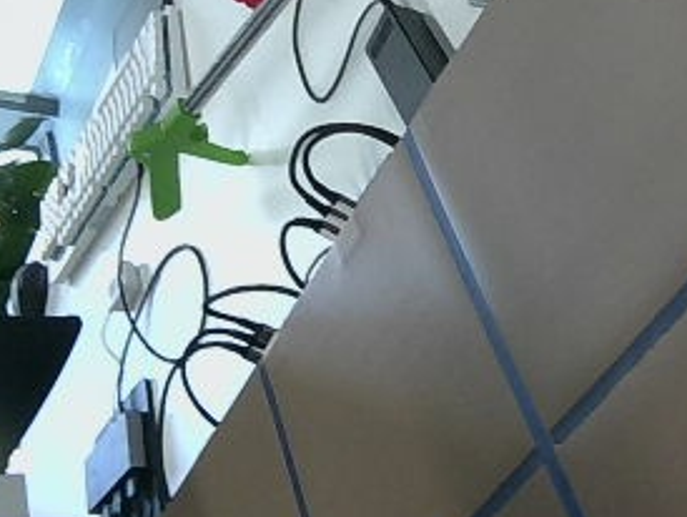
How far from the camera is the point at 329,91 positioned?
3.236ft

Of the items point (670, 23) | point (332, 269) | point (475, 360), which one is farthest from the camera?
point (332, 269)

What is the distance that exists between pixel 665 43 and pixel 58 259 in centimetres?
111.7

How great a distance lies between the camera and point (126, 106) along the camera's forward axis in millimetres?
1346

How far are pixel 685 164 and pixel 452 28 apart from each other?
1.116ft

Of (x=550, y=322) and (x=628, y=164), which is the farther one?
(x=550, y=322)

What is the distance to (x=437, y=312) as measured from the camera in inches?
27.51

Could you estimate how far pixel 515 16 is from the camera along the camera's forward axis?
2.153ft

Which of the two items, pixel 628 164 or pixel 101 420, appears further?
pixel 101 420

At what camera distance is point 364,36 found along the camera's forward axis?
944mm

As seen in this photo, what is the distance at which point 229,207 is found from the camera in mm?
1147

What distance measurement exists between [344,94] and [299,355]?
24.0 cm

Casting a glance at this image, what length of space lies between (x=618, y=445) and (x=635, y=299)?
0.230 feet

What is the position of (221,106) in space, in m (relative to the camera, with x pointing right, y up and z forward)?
(-0.124, 0.155, 1.192)

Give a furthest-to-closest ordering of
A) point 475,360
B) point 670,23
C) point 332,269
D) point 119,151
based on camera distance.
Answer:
point 119,151 > point 332,269 > point 475,360 > point 670,23

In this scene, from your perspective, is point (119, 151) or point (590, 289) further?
point (119, 151)

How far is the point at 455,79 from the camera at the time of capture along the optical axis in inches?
27.69

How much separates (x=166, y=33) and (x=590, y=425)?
84.4cm

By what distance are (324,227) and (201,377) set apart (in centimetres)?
25.9

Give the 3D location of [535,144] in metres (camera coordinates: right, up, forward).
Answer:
(0.105, 0.062, 0.632)

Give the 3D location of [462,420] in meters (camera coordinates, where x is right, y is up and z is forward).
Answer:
(0.068, -0.092, 0.670)

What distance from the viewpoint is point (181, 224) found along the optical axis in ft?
4.11

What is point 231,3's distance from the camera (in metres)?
1.19
